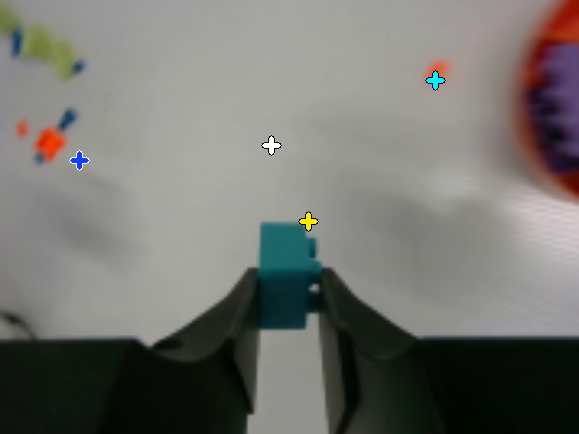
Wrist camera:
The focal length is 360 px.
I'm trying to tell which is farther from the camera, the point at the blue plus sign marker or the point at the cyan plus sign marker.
point at the blue plus sign marker
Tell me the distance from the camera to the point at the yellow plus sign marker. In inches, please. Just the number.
15.1
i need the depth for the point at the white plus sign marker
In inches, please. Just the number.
15.7
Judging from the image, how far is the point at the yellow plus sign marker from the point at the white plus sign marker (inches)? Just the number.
3.7
